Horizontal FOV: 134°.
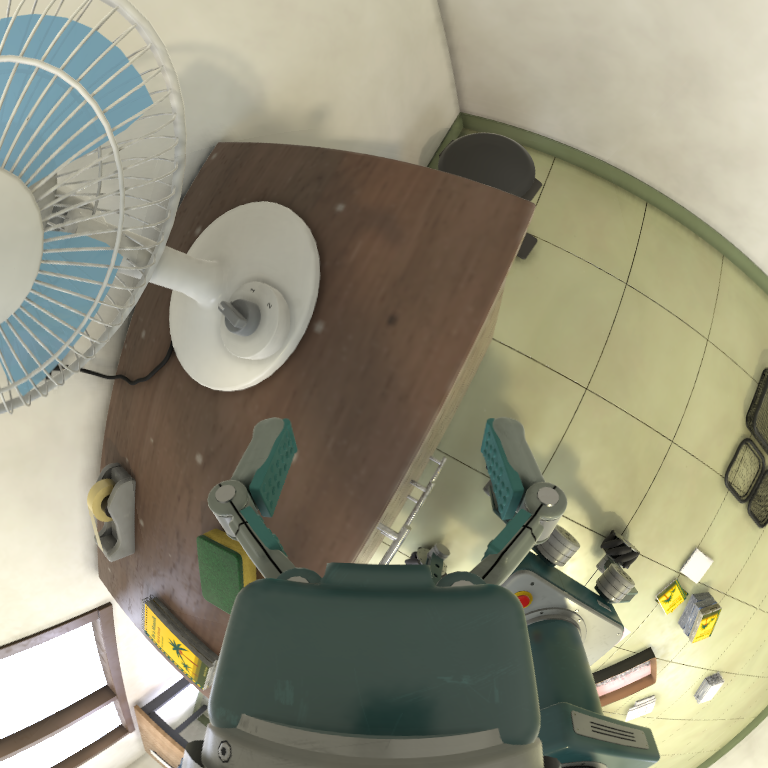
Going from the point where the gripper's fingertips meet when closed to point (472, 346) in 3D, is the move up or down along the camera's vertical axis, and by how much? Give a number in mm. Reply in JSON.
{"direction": "up", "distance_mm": 48}

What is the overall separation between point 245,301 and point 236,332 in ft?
0.089

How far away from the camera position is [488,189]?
0.817 ft

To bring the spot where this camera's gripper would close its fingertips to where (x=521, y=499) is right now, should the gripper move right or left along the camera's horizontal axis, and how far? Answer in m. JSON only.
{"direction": "right", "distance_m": 0.041}

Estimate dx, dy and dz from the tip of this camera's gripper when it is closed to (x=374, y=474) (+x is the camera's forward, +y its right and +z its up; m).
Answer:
(0.154, -0.010, -0.059)

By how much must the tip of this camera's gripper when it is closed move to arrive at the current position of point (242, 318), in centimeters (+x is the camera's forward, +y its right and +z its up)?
(12.8, -11.6, 7.1)

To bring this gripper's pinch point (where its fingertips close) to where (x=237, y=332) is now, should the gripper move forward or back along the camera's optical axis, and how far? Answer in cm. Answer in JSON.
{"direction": "forward", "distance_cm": 13.8}

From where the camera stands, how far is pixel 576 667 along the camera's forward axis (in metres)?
0.343

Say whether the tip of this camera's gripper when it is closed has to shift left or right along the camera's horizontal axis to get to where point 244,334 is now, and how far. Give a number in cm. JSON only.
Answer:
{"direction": "left", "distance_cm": 12.1}

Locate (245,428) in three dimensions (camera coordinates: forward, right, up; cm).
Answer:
(31.2, -14.1, -4.5)

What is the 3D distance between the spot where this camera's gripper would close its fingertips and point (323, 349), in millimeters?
185

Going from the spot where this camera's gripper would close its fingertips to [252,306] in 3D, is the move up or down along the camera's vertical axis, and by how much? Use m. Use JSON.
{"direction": "up", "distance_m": 0.084}

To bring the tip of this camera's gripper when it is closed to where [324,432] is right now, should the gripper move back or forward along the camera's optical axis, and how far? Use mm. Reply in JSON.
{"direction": "forward", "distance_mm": 168}

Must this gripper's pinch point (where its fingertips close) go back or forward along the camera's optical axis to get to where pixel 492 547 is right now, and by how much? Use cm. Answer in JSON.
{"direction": "back", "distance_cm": 4.8}

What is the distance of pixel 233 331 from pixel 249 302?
2.8 cm

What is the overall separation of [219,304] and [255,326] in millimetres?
37

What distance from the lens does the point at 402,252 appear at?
270mm

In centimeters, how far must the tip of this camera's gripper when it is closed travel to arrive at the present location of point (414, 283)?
18.1

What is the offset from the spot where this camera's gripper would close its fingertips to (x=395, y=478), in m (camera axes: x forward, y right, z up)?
(0.148, 0.008, -0.061)

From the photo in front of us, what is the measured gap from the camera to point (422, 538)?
1.053m
